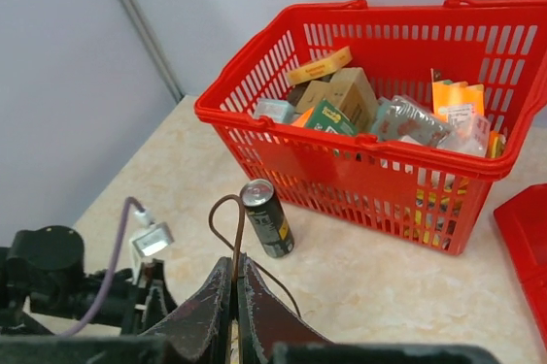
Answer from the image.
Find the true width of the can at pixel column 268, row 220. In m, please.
Around 0.053 m

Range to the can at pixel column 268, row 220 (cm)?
Around 58.9 cm

